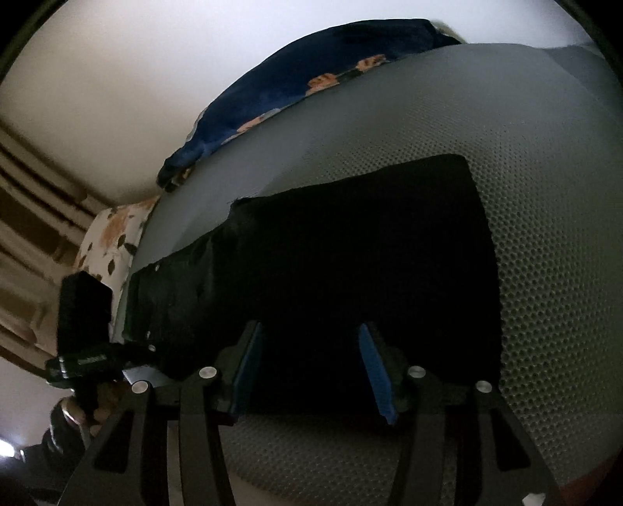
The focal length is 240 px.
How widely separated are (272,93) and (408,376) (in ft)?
1.626

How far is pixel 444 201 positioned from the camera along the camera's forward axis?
0.150 meters

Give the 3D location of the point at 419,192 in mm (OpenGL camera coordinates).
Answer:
(84, 55, -165)

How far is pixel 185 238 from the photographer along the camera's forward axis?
0.420 meters

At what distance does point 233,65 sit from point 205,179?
0.955 feet

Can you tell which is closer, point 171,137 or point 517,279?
point 517,279

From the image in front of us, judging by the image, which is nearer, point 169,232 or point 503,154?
point 503,154

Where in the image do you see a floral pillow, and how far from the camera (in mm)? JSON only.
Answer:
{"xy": [113, 238], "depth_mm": 637}

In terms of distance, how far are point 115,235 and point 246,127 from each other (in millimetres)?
609

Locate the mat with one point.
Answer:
[545,234]

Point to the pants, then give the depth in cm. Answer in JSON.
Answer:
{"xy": [351, 273], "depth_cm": 17.6}

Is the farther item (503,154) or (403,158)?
(403,158)

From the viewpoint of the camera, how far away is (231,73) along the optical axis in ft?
1.364

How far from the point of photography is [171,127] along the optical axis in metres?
0.555

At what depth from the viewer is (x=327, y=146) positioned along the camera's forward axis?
0.286 m

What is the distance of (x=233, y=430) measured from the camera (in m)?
0.181

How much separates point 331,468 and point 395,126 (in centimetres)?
33.6

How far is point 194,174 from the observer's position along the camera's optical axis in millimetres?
570

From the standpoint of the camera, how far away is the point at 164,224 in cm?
55.4

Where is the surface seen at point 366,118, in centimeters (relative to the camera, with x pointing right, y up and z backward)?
(7.4, 19.2, -26.9)
